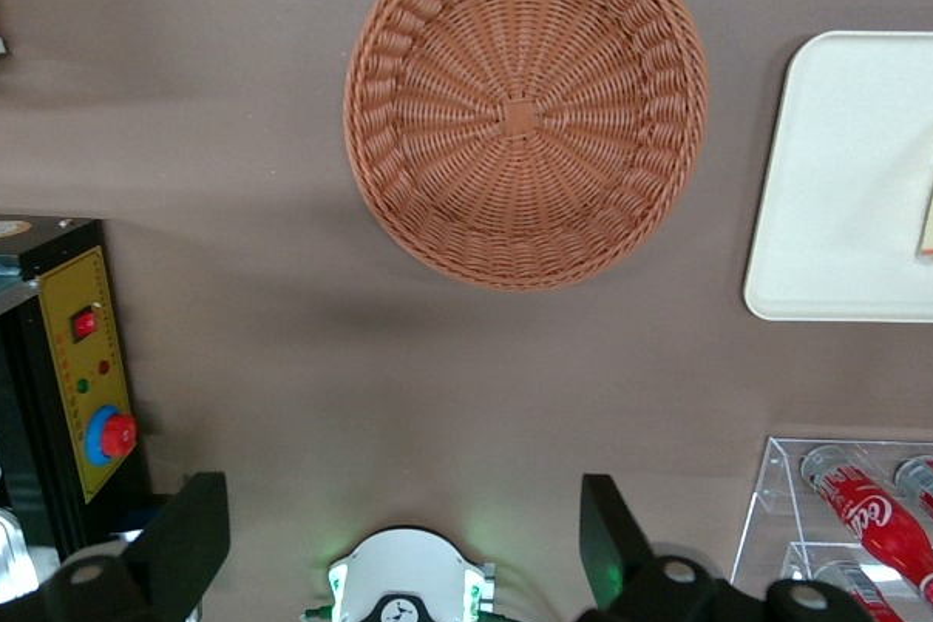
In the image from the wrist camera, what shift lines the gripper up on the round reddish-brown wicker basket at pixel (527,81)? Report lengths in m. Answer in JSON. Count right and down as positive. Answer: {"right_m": 0.077, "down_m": -0.171}
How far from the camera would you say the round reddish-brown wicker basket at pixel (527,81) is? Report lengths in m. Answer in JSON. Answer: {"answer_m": 0.512}
